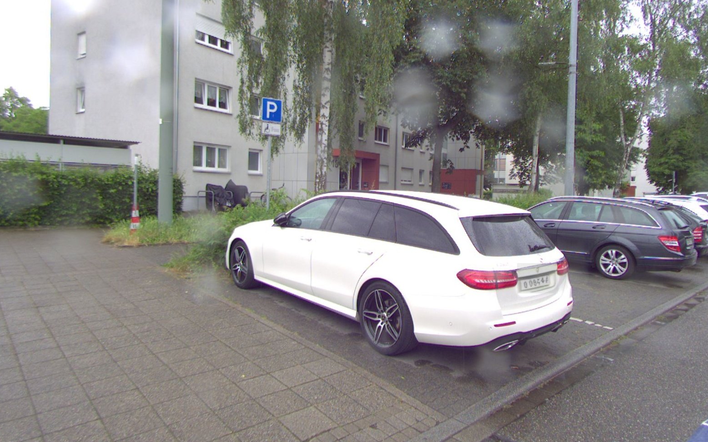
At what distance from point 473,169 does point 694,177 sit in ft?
134

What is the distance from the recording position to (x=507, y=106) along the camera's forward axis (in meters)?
24.6

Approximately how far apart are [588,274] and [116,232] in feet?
31.6

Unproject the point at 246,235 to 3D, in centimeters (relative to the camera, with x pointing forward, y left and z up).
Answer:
(634, 151, -19)

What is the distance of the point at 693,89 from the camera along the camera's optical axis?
26.4m

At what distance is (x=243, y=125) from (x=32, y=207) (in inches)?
220

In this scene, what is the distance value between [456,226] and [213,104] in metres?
20.6

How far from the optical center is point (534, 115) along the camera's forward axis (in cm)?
1966

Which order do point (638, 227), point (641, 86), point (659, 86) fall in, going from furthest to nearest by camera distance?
point (659, 86), point (641, 86), point (638, 227)

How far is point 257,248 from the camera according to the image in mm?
6120

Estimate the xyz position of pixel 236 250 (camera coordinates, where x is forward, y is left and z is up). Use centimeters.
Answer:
(665, 172, -42)

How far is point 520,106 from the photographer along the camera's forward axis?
75.8 ft

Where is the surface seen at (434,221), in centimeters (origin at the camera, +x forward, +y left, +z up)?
(407, -72, -1)

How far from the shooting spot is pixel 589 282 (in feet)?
25.3

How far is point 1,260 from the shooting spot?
7342mm

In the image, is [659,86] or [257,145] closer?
[257,145]

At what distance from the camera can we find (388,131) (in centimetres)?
3267

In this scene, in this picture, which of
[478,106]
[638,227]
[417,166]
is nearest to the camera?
[638,227]

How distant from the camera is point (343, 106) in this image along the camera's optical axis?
1332cm

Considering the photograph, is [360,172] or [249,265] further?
[360,172]

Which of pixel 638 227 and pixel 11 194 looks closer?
pixel 638 227

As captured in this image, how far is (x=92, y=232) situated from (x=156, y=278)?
5.62 metres

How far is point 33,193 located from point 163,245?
15.3 feet
